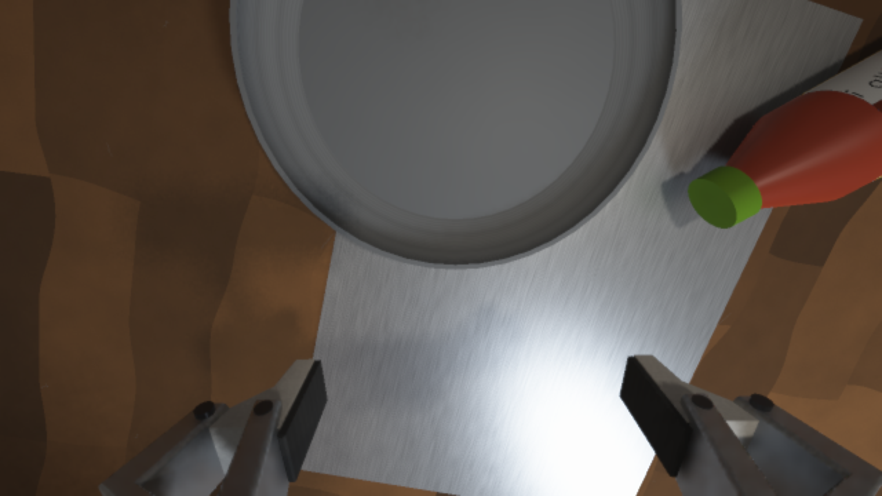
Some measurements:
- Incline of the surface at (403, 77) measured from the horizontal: 0 deg
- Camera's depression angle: 75 deg
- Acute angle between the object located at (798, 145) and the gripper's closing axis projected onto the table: 29 deg
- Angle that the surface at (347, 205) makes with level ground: 24 deg
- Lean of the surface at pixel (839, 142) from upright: 59 deg
